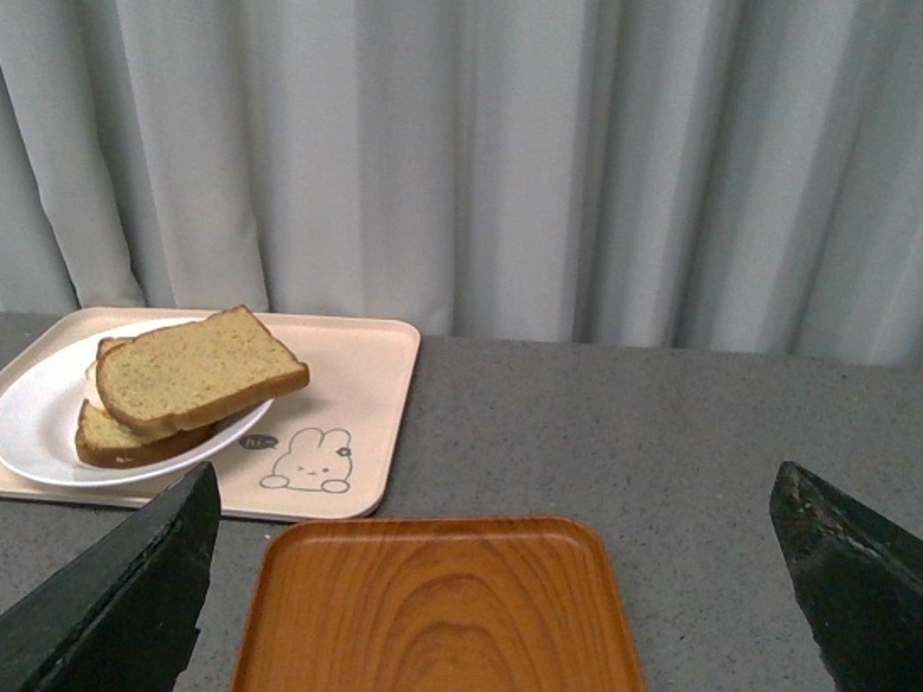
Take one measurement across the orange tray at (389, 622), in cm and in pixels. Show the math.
True size: about 22.5 cm
Edges: (248, 620), (624, 620)
Apparent size = 624 - 248 = 376 px
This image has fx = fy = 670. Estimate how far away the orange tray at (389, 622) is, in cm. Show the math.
Depth = focal length * true size / apparent size = 670 * 22.5 / 376 = 40.1 cm
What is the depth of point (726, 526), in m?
0.470
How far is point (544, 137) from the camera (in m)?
0.589
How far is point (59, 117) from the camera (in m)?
0.594
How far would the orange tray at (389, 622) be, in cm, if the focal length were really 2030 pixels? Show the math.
Depth = focal length * true size / apparent size = 2030 * 22.5 / 376 = 121.5 cm
